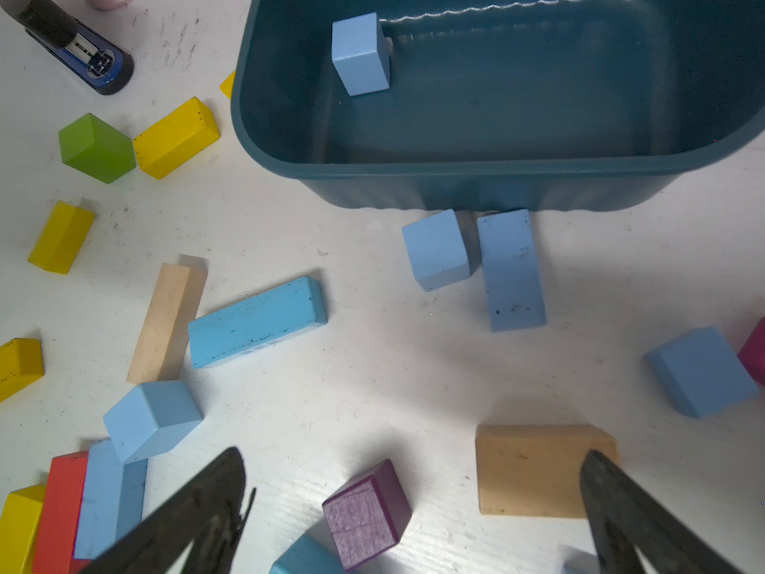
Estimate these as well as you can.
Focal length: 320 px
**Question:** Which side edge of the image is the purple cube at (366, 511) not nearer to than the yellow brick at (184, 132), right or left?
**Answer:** left

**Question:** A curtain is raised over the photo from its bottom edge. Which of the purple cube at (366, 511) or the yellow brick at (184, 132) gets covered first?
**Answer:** the purple cube

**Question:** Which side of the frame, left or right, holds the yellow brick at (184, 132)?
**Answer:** left

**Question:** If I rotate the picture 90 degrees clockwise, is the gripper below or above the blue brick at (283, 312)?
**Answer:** below

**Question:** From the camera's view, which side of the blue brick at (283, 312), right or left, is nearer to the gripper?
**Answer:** right

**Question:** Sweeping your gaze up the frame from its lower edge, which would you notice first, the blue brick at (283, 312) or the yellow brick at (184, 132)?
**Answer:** the blue brick

